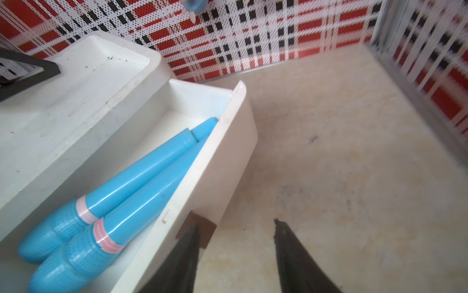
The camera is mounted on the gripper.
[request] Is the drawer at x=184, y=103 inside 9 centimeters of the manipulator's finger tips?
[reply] no
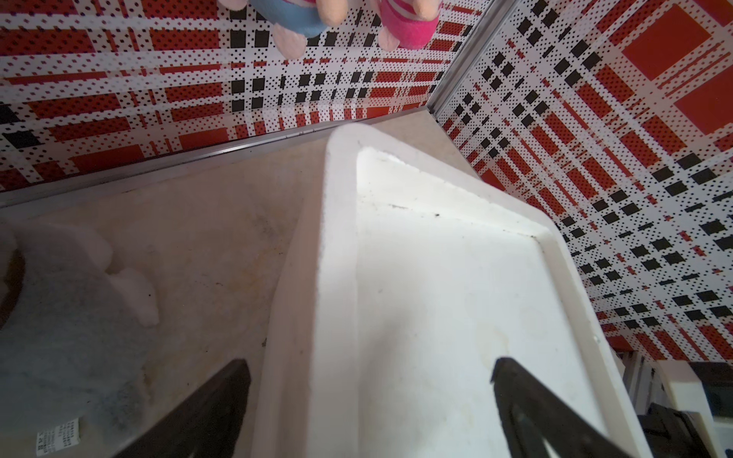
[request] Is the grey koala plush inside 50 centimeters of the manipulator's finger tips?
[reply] yes
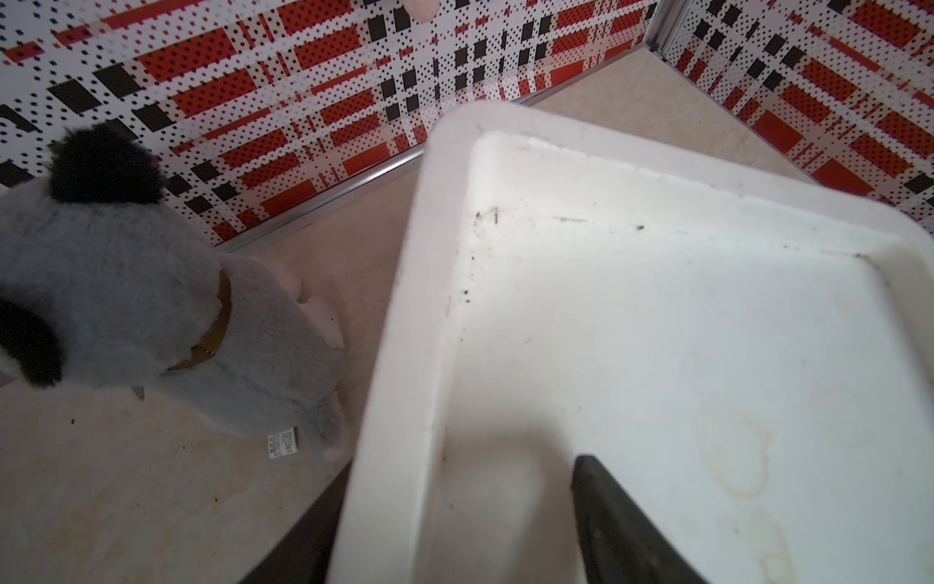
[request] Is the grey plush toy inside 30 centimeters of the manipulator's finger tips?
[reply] yes
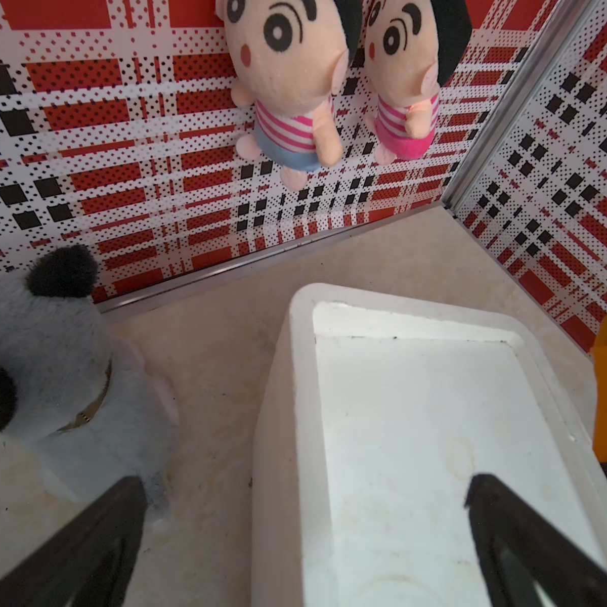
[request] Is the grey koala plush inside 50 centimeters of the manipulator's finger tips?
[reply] yes
